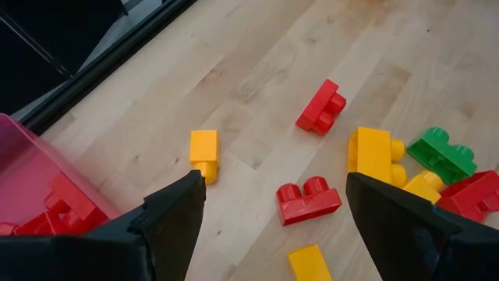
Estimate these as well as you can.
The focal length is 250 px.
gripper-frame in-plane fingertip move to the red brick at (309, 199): right by 2.0 in, down by 3.6 in
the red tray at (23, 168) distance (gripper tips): 14.1 in
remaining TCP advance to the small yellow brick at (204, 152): 6.7 in
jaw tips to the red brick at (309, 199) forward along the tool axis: 5.3 in
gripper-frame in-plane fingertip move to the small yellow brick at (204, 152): left by 2.5 in, down by 2.1 in
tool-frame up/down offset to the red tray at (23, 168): down by 3.2 in
